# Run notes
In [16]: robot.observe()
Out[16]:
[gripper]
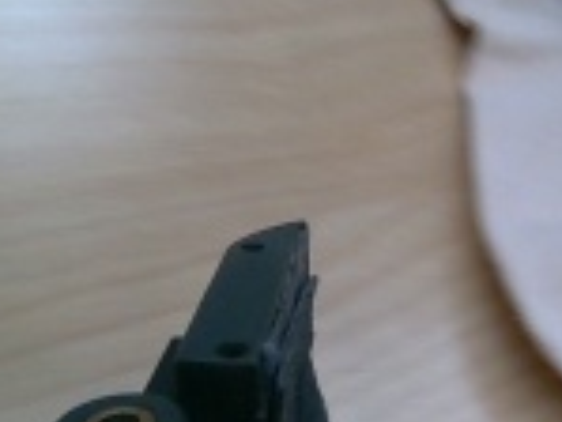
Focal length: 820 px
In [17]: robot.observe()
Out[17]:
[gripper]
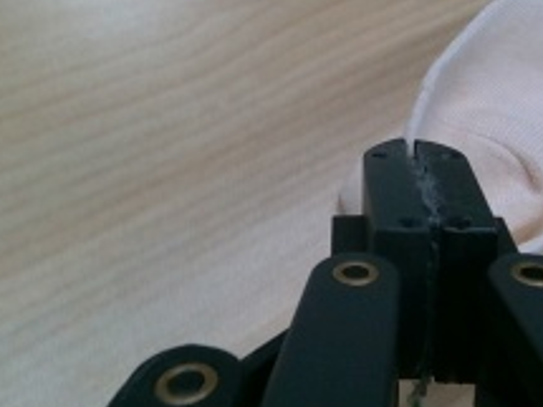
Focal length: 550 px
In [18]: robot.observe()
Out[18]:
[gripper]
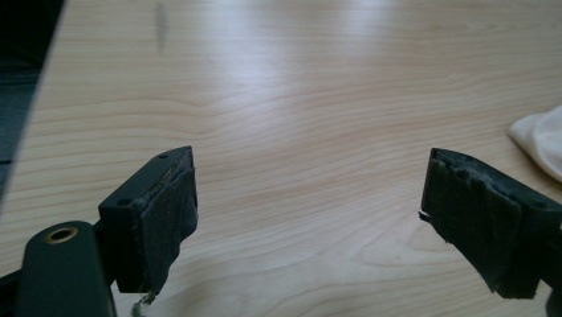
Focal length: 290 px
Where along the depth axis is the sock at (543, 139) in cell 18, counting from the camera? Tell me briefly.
Its depth is about 21.2 cm.

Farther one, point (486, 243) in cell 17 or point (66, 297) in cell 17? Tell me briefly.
Point (66, 297) in cell 17 is farther.

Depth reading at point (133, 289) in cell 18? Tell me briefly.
Somewhere near 7.0 cm.

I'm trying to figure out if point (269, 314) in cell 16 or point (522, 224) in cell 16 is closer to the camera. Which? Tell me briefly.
It looks like point (269, 314) in cell 16 is nearer.

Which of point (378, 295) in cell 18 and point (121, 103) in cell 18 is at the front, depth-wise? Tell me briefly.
It looks like point (378, 295) in cell 18 is nearer.

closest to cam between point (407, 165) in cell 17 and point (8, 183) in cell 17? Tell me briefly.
Point (407, 165) in cell 17, it seems.

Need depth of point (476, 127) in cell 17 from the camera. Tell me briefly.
I'd say 14.4 cm.

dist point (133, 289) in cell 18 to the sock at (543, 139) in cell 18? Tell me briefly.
27.5 cm or so.

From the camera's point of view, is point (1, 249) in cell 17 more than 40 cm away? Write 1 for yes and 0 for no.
0

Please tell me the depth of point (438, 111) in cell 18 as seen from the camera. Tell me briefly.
Estimated at 21.7 cm.

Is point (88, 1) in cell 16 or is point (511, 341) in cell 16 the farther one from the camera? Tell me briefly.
That would be point (88, 1) in cell 16.

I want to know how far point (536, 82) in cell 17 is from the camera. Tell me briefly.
Roughly 15.4 cm.

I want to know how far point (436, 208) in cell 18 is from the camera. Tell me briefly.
The camera is 9.3 cm from point (436, 208) in cell 18.

